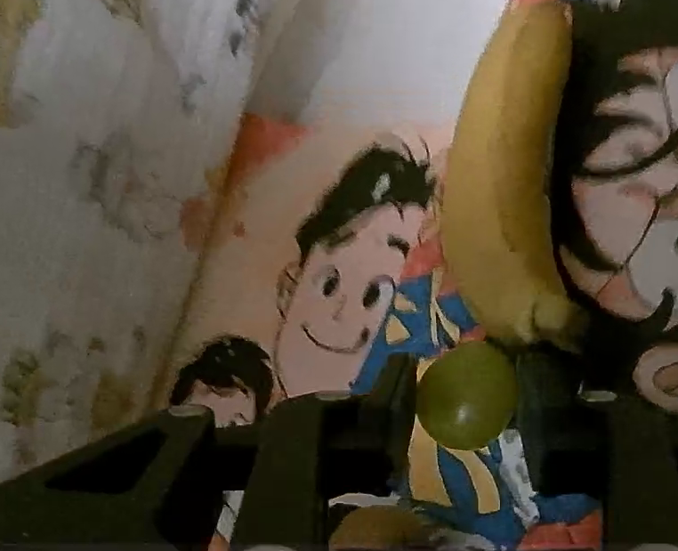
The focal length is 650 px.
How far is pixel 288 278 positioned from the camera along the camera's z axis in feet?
1.01

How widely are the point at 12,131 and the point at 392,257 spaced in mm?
170

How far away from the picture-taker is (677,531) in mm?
58

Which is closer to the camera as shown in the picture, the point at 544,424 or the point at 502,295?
the point at 544,424

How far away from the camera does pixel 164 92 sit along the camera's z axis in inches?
11.61

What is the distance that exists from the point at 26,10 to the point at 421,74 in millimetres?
181

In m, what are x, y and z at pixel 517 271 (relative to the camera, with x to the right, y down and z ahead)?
(0.049, -0.001, 0.180)

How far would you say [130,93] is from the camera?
0.28m

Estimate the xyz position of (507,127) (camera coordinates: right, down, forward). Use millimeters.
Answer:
(52, -46, 197)

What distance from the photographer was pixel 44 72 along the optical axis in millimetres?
255

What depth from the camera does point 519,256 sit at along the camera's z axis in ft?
0.59

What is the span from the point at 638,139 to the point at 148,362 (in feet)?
0.81

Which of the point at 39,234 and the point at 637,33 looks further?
the point at 39,234

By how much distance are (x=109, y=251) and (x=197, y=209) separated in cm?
5.0

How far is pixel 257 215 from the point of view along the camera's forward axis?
334mm

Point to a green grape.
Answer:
[467, 392]

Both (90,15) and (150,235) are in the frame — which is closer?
(90,15)

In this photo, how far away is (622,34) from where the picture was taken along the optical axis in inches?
8.34
